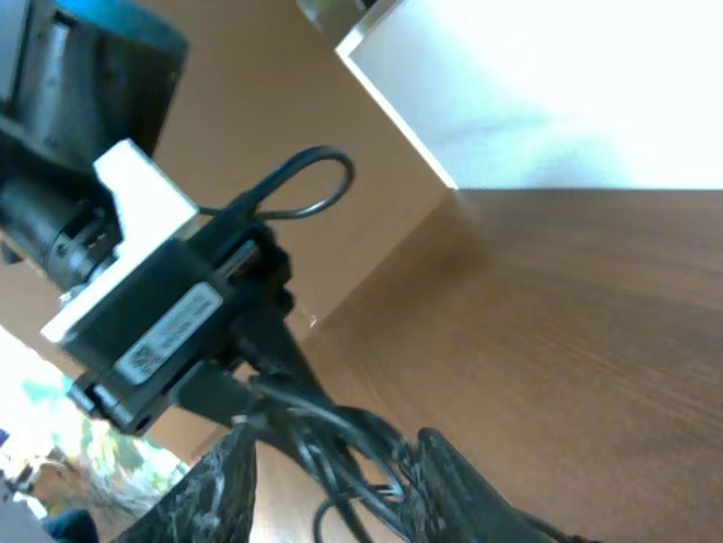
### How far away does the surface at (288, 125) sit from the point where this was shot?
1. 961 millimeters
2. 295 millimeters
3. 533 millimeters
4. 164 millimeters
1

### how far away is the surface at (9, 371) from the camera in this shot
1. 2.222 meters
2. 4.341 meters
1

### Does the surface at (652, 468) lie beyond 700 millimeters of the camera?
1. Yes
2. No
2

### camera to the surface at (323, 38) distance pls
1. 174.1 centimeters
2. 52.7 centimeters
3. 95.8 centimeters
3

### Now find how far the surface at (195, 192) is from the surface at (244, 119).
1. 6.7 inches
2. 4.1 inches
1

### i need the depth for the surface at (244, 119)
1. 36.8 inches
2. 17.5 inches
1

